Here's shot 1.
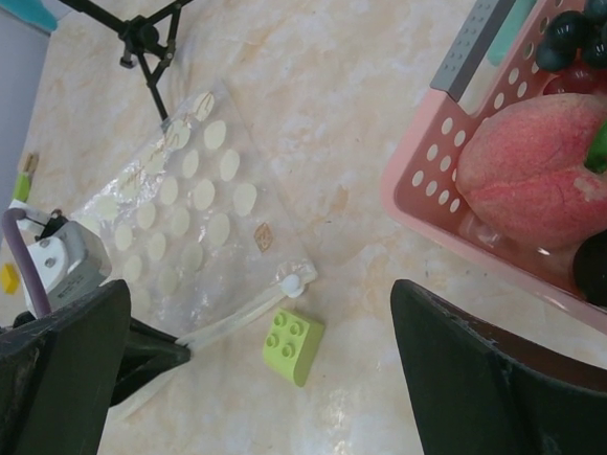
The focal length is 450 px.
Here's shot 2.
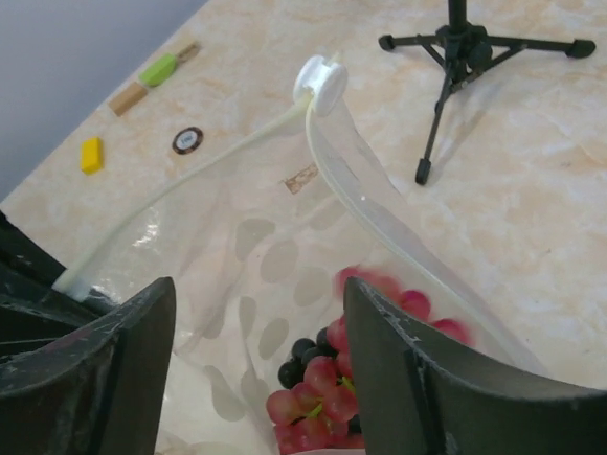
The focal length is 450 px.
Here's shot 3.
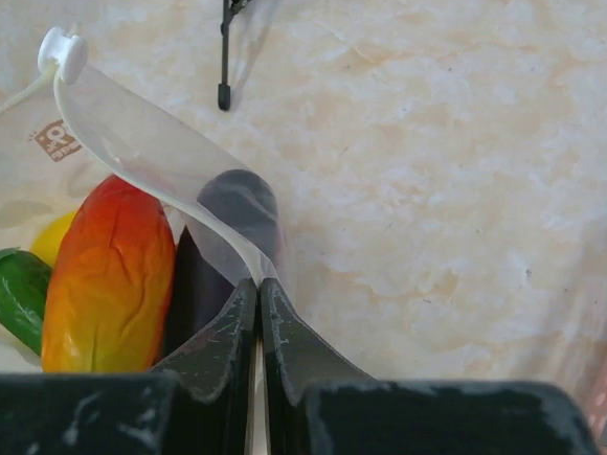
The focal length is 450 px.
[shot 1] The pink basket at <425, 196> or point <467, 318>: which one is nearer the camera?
Point <467, 318>.
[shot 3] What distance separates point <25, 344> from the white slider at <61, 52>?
136 millimeters.
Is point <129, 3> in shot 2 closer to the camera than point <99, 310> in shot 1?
No.
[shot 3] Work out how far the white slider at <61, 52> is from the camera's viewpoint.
131 millimeters.
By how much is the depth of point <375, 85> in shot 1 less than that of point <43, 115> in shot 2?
279 millimeters.
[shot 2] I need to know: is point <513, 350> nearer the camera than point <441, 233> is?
Yes.
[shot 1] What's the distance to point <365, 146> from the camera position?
342 millimeters.
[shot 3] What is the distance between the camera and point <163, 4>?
444 millimeters.
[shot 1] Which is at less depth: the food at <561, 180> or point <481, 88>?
The food at <561, 180>.
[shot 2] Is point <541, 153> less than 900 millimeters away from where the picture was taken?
Yes.
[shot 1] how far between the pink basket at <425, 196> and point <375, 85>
142 millimeters.
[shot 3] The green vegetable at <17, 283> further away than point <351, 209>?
No.
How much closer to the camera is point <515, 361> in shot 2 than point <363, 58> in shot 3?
88 millimeters.
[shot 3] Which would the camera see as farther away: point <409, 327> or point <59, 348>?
Point <409, 327>.
